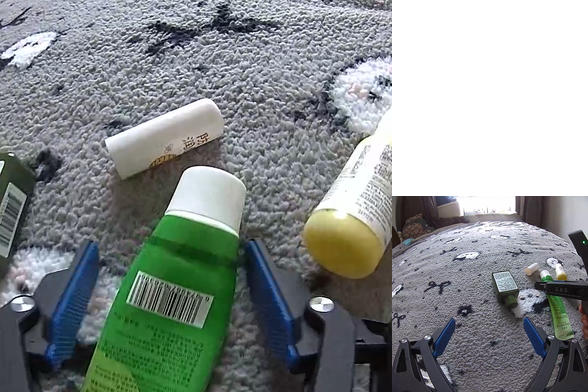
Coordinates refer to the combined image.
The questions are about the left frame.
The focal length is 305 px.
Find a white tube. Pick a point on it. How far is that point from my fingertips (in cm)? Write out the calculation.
Where the fingertips would meet: pixel (171, 254), depth ≈ 12.9 cm
White tube: pixel (165, 137), depth ≈ 13.2 cm
Forward = object depth - fingertip depth = 13.2 - 12.9 = 0.3 cm
Right of the fingertips ≈ -0.3 cm
Down from the fingertips ≈ -5.1 cm
Straight-line distance = √(forward² + right² + down²) = √(0.3² + (-0.3)² + (-5.1)²) = 5.1 cm
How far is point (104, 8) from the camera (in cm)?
25.8
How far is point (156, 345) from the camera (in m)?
0.09
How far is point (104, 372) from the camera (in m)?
0.09
